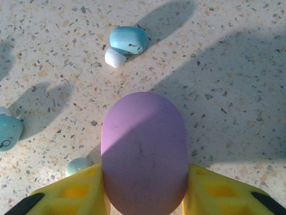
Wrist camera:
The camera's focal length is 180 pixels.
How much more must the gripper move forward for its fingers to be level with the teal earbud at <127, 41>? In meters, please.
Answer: Roughly 0.035 meters ahead of the tips.
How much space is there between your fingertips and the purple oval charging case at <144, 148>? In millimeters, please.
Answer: About 23 millimeters straight-line.
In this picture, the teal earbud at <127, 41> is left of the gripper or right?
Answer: Hmm, left.
